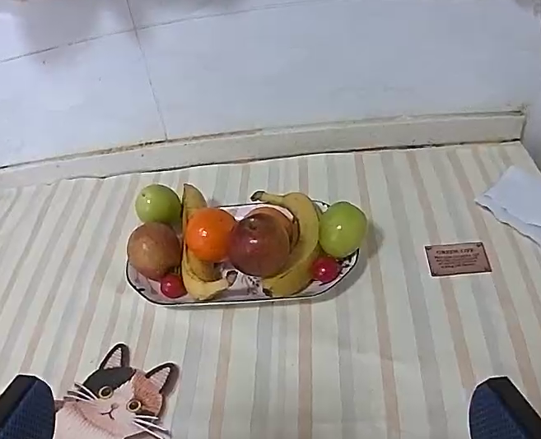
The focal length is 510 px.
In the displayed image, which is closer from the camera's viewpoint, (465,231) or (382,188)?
(465,231)

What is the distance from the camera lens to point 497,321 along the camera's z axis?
505mm

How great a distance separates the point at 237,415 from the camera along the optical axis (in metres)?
0.468

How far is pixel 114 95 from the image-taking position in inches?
28.35

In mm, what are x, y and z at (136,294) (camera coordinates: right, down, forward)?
(-164, 92, 605)

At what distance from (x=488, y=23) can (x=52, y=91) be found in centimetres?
64.6

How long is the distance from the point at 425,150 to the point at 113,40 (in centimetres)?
48.3

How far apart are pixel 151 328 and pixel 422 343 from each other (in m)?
0.302

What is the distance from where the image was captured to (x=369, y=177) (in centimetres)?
71.3

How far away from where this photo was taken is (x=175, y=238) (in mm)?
588

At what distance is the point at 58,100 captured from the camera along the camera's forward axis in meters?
0.723

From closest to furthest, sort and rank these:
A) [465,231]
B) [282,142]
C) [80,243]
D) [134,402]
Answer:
[134,402], [465,231], [80,243], [282,142]

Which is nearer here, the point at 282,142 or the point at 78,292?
the point at 78,292

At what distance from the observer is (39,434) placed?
101mm

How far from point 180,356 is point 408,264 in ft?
0.923

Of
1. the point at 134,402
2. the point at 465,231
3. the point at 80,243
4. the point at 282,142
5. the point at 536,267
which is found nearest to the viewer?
the point at 134,402

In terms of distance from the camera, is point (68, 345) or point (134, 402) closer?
point (134, 402)

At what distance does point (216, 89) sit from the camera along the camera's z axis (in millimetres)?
716

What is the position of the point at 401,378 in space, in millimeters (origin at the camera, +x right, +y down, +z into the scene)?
(130, 157, 475)

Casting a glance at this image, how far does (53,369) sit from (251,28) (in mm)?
499

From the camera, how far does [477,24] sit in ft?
2.059

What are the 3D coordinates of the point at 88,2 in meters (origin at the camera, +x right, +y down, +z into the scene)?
(-0.244, -0.297, 0.615)

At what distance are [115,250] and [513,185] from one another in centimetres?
54.9
